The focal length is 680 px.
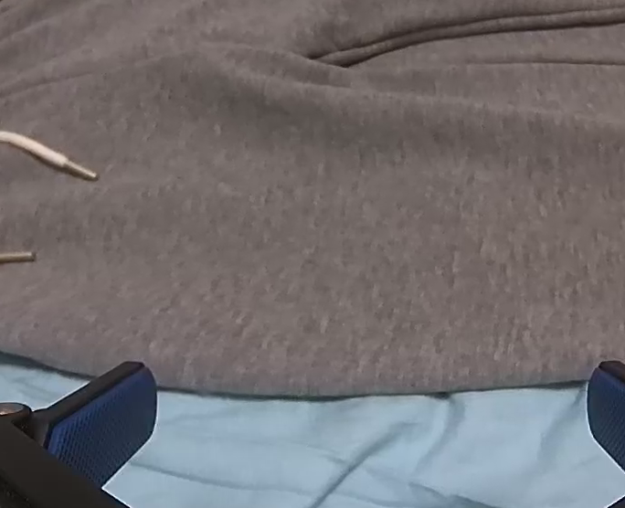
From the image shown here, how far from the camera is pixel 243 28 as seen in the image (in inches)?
16.35

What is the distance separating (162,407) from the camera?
304 mm

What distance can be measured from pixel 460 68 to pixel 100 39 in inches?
9.64

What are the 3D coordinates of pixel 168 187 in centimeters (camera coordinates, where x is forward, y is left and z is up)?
(36.2, 7.7, 3.5)

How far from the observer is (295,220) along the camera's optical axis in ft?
1.146

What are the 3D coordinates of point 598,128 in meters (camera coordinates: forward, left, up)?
(0.323, -0.145, 0.063)

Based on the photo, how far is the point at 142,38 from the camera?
415 millimetres

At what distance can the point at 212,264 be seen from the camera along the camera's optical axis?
1.127ft

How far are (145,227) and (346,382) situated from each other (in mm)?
142

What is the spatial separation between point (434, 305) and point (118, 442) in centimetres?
20.0

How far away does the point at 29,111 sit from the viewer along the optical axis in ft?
1.339

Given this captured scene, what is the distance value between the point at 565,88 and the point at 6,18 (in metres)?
0.424

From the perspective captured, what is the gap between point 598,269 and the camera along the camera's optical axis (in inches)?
11.63

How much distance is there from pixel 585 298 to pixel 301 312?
128 millimetres

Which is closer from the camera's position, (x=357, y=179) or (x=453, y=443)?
(x=453, y=443)

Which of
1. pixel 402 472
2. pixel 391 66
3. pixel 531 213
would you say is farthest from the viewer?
pixel 391 66

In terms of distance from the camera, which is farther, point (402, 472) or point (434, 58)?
point (434, 58)

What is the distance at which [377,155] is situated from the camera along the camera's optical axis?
1.162 ft

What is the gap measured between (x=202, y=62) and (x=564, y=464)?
288 mm

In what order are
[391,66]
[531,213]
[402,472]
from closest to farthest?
[402,472]
[531,213]
[391,66]

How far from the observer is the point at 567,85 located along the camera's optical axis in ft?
1.217

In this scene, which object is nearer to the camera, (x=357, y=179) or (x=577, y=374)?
(x=577, y=374)

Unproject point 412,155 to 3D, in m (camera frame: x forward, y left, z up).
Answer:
(0.349, -0.051, 0.050)
